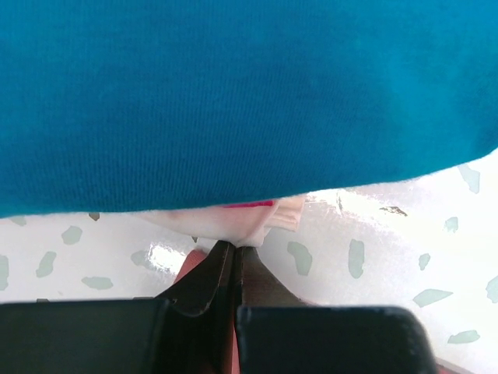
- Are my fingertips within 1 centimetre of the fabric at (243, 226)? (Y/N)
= N
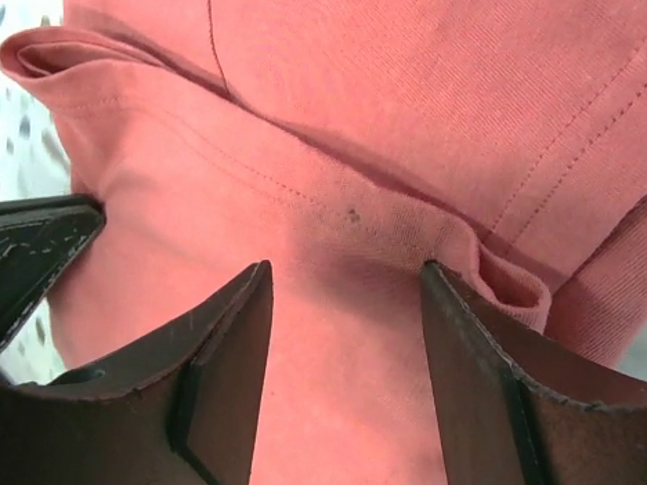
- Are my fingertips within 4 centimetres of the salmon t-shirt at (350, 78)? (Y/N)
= N
